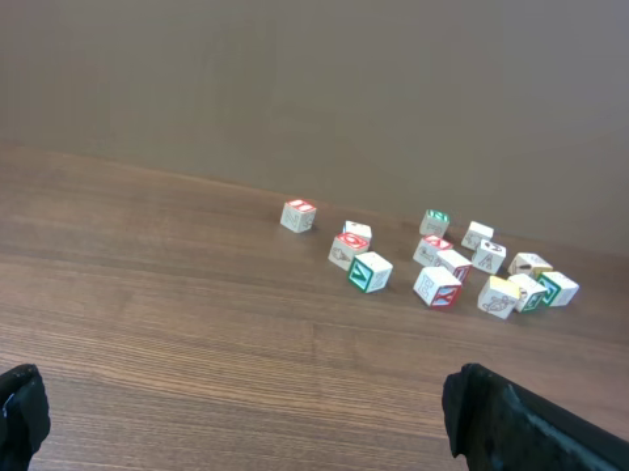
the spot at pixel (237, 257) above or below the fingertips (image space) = above
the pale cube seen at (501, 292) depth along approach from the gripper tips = 11.8 inches
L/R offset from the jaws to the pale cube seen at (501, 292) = 10.2 inches right
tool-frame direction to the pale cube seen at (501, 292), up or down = down
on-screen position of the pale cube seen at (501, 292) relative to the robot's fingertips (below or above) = above
